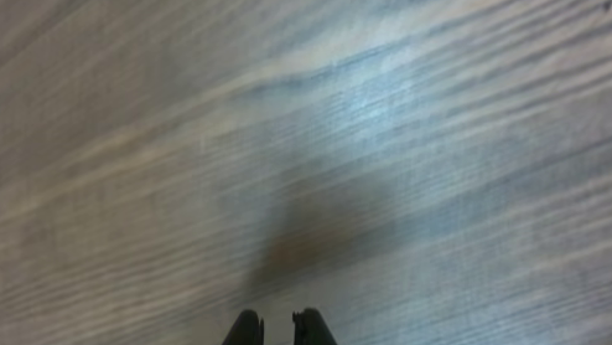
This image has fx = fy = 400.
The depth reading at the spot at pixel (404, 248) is 0.14 m.
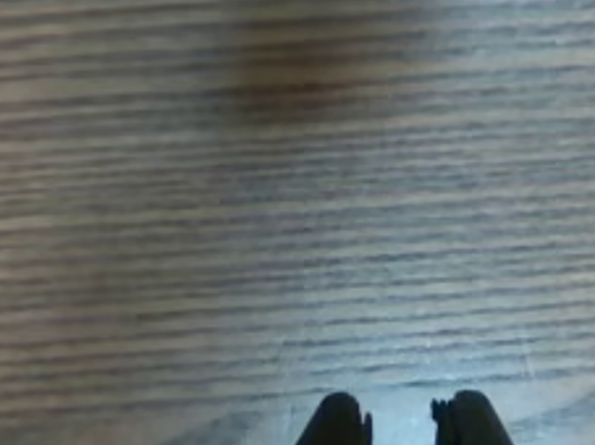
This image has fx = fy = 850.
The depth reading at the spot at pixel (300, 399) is 0.16 m.
